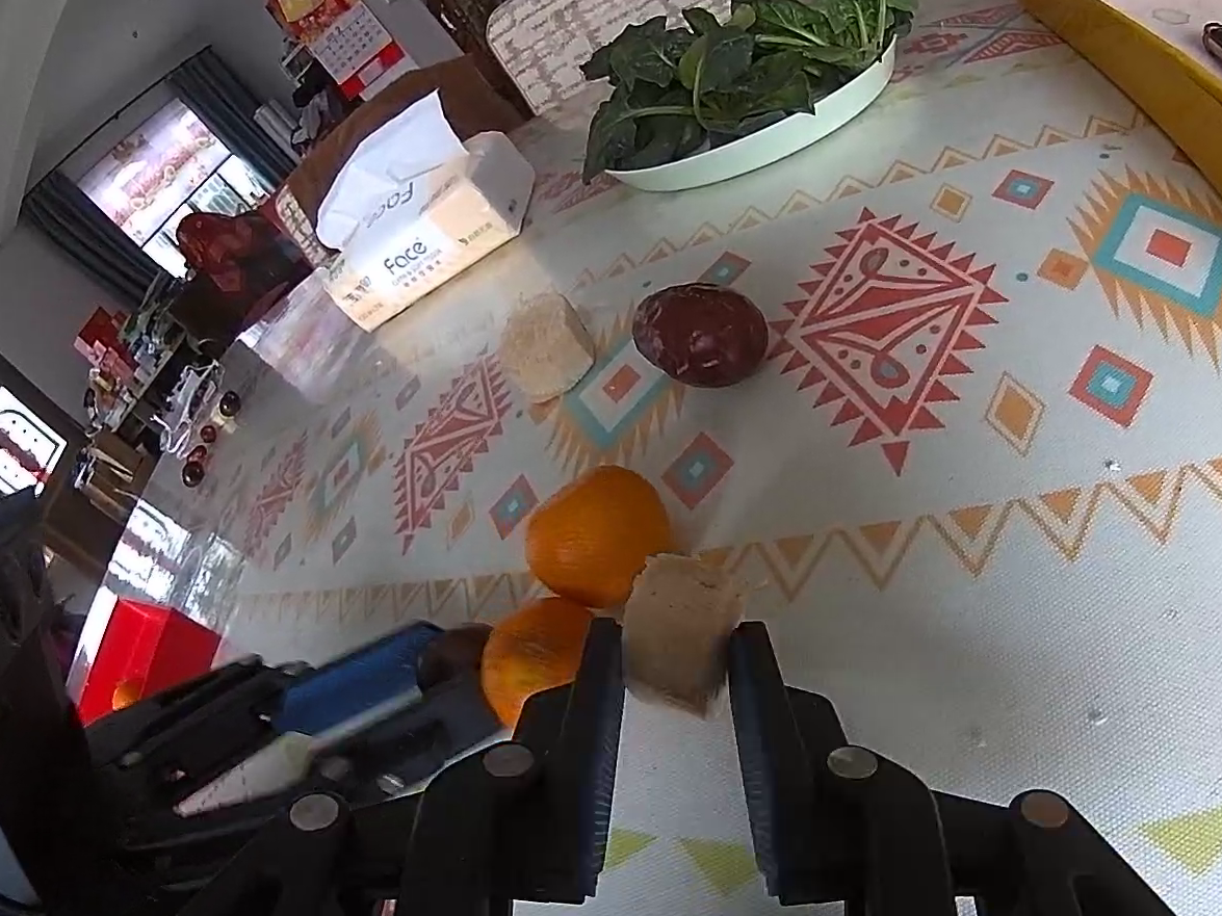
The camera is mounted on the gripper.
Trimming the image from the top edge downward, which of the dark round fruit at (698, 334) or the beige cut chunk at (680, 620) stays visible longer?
the beige cut chunk

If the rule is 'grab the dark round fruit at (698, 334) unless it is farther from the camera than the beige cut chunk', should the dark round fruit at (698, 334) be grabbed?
no

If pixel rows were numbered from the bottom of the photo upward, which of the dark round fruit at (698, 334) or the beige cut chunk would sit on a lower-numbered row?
the beige cut chunk

